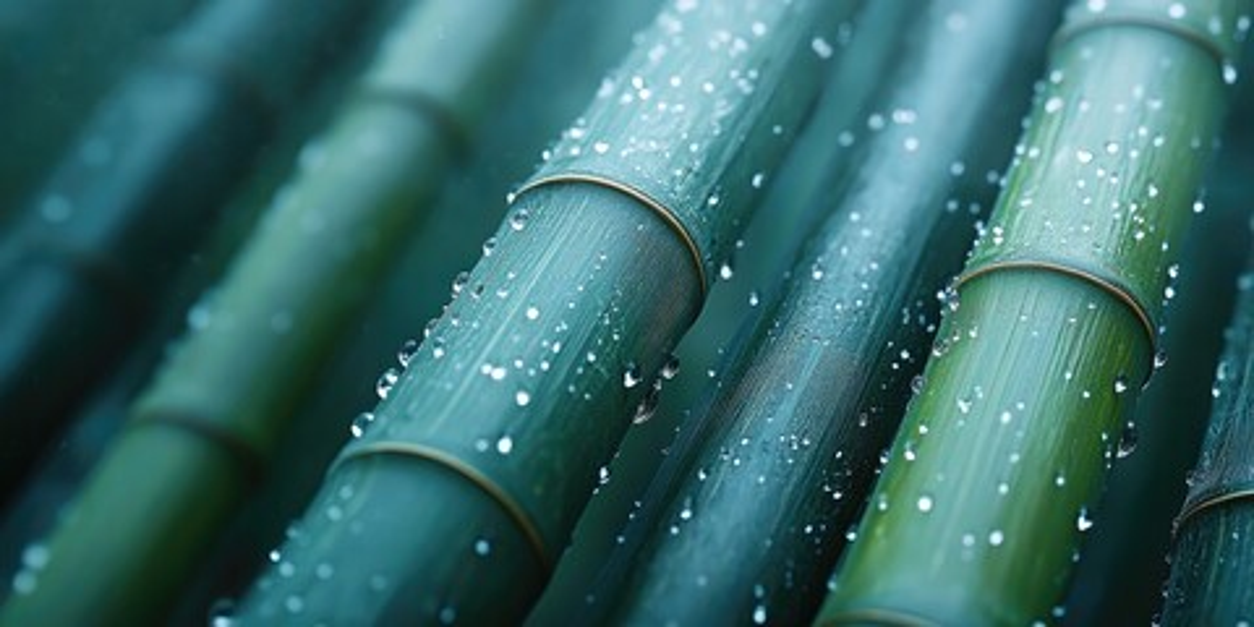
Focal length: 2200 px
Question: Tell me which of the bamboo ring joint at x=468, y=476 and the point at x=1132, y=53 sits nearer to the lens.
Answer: bamboo ring joint at x=468, y=476

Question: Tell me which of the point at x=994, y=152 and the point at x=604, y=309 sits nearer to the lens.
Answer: point at x=604, y=309

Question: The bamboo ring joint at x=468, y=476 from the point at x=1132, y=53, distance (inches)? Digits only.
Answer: 8.3

